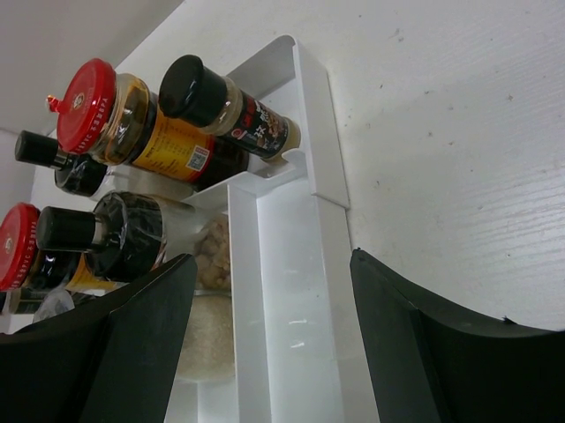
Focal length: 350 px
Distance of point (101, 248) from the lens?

0.207 m

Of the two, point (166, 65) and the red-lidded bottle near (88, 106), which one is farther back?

point (166, 65)

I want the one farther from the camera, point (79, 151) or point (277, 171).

point (277, 171)

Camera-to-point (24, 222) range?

0.241 m

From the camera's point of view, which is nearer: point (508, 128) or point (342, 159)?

point (508, 128)

